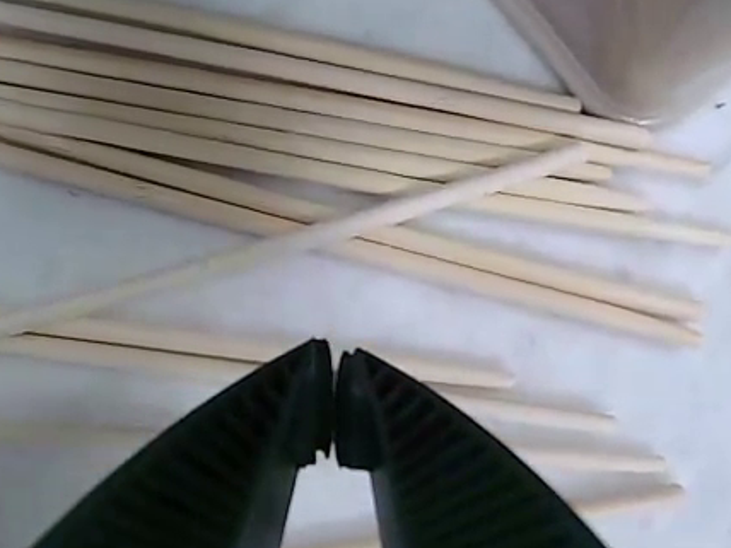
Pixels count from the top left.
What's the length of the vector from the spot at pixel column 91, row 132 to the loose chopsticks seen at column 246, row 154? Measure in cm.
3.7
Measure the spot at pixel column 132, row 219 to the spot at pixel column 241, row 431, straight line. Measure in cm.
9.4
So how far away from us is the loose chopsticks seen at column 246, row 154 in this picture? Measure in cm.
18.8
Which is nearer to the camera, would you say: the spot at pixel column 241, row 431 or the spot at pixel column 91, row 132?
spot at pixel column 241, row 431
Depth check: is the spot at pixel column 362, row 326 in front of the spot at pixel column 472, row 540 from the camera's point of view?
no
